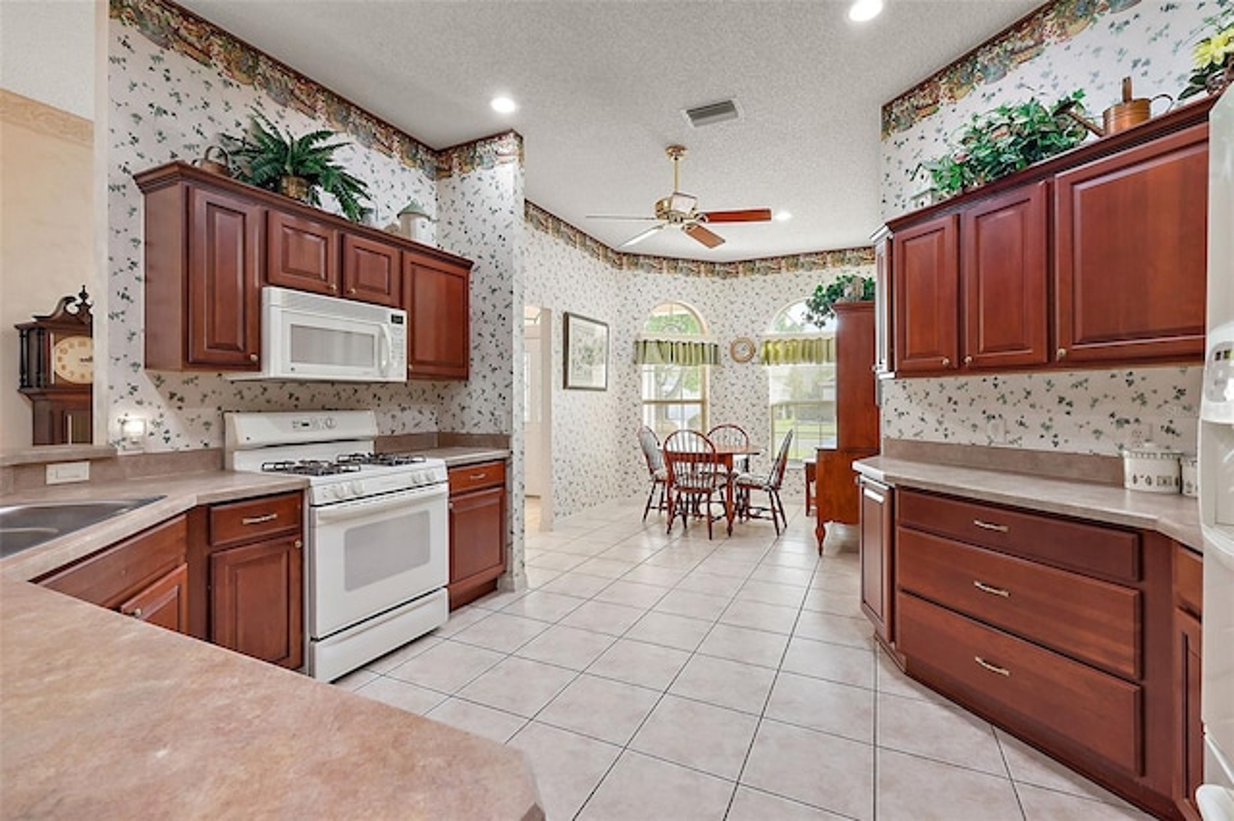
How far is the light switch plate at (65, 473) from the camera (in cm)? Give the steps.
Edge pixels: (45, 475), (90, 471)
True span ≈ 17.3 cm
Span in pixels = √((90 - 45)² + (475 - 471)²) = 45 px
Focal length ≈ 560 px
Depth = focal length × true span / span in pixels = 560 × 17.3 / 45 = 215.3 cm
